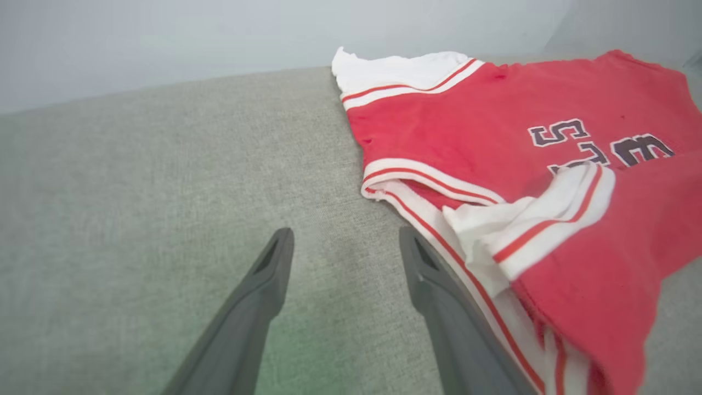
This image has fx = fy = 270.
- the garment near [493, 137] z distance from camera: 23.5 centimeters
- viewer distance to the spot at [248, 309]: 7.3 centimeters
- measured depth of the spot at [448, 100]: 26.5 centimeters
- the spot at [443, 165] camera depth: 20.7 centimeters
